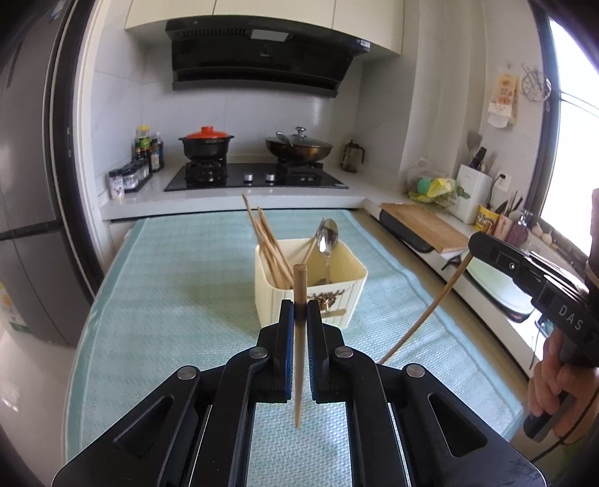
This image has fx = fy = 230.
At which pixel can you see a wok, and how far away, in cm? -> 299,148, 88.8 cm
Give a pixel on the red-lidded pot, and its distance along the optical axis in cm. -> 206,144, 82.3 cm
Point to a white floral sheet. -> white floral sheet not found
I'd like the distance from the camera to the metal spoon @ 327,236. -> roughly 41.0 cm
